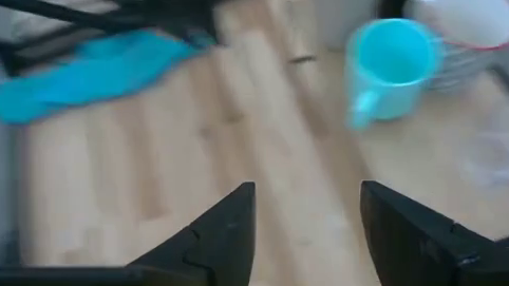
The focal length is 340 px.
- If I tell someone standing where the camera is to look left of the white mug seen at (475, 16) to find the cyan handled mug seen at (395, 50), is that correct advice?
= yes
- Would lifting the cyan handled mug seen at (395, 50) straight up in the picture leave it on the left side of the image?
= no
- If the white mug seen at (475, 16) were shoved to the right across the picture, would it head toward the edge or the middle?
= the edge
